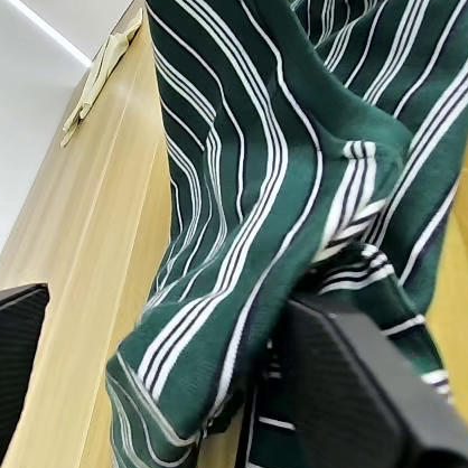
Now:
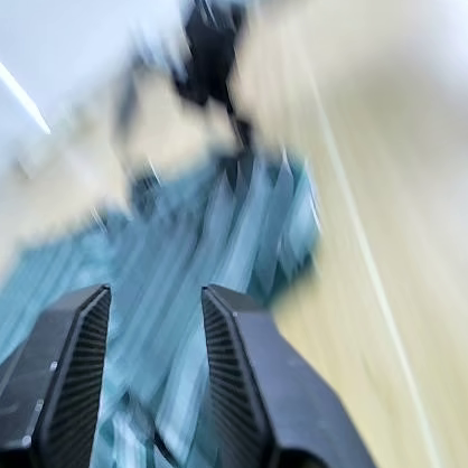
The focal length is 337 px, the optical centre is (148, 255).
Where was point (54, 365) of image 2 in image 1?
on the gripper
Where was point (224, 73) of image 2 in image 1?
out of view
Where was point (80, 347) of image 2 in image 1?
on the gripper
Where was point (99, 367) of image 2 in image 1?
on the gripper
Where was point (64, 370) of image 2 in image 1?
on the gripper
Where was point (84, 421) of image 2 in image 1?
on the gripper
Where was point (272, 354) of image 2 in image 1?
on the gripper
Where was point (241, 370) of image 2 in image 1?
on the gripper
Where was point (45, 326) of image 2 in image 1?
on the gripper
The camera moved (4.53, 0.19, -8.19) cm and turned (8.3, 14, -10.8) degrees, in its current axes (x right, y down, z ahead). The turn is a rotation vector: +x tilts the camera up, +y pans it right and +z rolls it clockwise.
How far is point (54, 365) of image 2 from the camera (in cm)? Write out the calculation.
In image 1: it moves with the camera, so can't triangulate
Estimated depth ~ 6.1 cm
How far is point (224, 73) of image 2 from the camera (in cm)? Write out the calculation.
In image 1: out of view, so can't triangulate
Estimated depth ~ 30.5 cm
